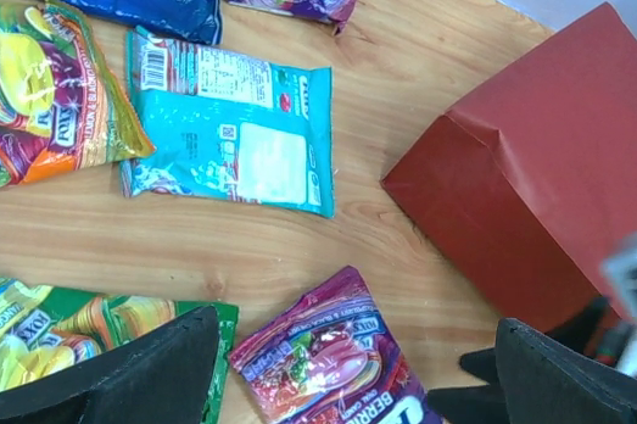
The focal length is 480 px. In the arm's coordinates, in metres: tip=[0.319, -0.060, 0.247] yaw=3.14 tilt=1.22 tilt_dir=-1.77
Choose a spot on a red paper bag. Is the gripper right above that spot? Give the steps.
Red paper bag: pixel (575, 149)
Going straight down, the gripper lands at: (205, 368)
Gap right in the image ≈ 0.255 m
Gap up in the image ≈ 0.187 m
Image right, in the arm's axes = (cos(yaw), sin(yaw)) = (cos(3.14), sin(3.14)) = (-1.000, 0.002)
Image up, in the arm's axes = (-sin(yaw), cos(yaw)) = (-0.002, -1.000)
Move = gap right × image right + gap up × image up = 0.255 × (-1.000, 0.002) + 0.187 × (-0.002, -1.000) = (-0.255, -0.186) m
New position = tip + move = (0.319, -0.060) + (-0.255, -0.186) = (0.064, -0.246) m
Distance to move = √((-0.255)² + (-0.186)²) = 0.316 m
Lined up (within 0.02 m)? 0.316 ≥ 0.02, so no
